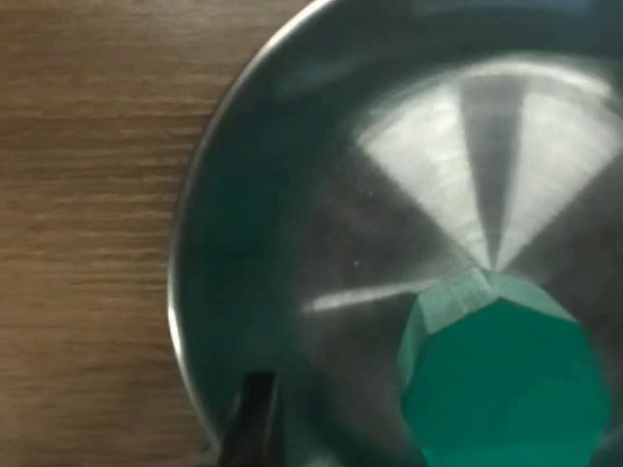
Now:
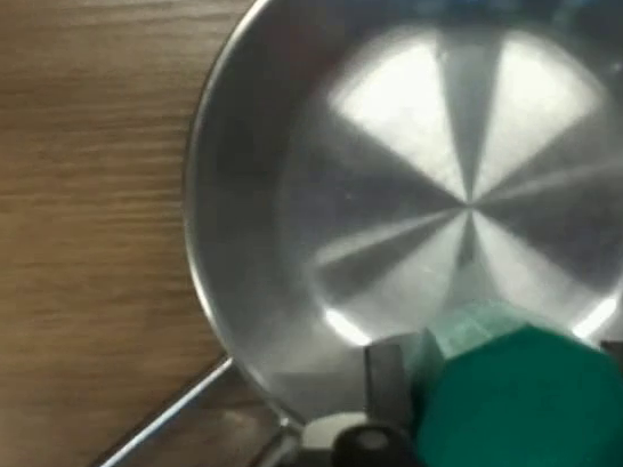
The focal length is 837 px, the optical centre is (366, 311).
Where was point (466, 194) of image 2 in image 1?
[489, 261]
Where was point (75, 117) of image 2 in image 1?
[54, 159]
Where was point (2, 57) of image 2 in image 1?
out of view
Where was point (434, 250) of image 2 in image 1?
hidden
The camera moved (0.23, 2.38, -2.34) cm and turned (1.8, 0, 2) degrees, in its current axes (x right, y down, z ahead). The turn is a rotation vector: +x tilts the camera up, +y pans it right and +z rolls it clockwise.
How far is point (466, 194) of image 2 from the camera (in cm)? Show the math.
Match in image 1: (489, 261)
Lens distortion: small
With the camera's turn undone = (489, 261) rotated by (-1.8, 0, -2) degrees = (487, 283)
Disparity in y = 283 - 194 = 89 px
Pixels from centre = 283 - 311 = -28 px
Depth = (focal length × move down - pixels from centre × move ahead) / disparity = (837 × 2.38 - (-28) × (-2.34)) / 89 = (1992.06 - 65.52) / 89 = 1926.54 / 89 = 21.6 cm
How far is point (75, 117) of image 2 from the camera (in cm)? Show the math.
Match in image 1: (54, 159)
Lens distortion: small
With the camera's turn undone = (54, 159) rotated by (-1.8, 0, -2) degrees = (51, 197)
Disparity in y = 197 - 117 = 80 px
Pixels from centre = 197 - 311 = -114 px
Depth = (focal length × move down - pixels from centre × move ahead) / disparity = (837 × 2.38 - (-114) × (-2.34)) / 80 = (1992.06 - 266.76) / 80 = 1725.3 / 80 = 21.6 cm
